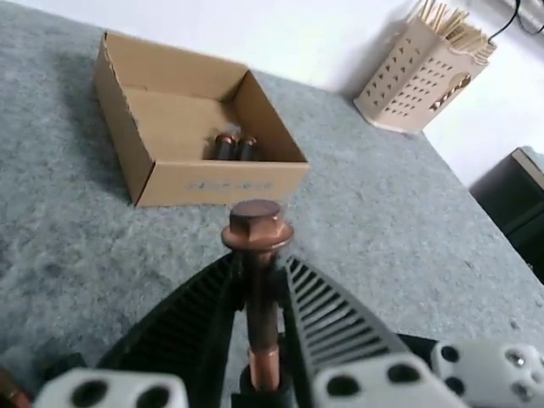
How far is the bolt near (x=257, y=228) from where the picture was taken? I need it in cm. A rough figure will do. Estimated at 11 cm.
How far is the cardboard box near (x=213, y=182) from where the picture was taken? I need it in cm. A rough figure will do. Estimated at 29 cm.
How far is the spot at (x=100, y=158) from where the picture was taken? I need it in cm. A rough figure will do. Estimated at 30 cm.
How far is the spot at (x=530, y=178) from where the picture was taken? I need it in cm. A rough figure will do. Estimated at 97 cm.
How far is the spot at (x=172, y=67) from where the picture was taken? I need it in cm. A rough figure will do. Estimated at 37 cm.
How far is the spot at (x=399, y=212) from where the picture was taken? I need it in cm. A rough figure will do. Estimated at 47 cm.
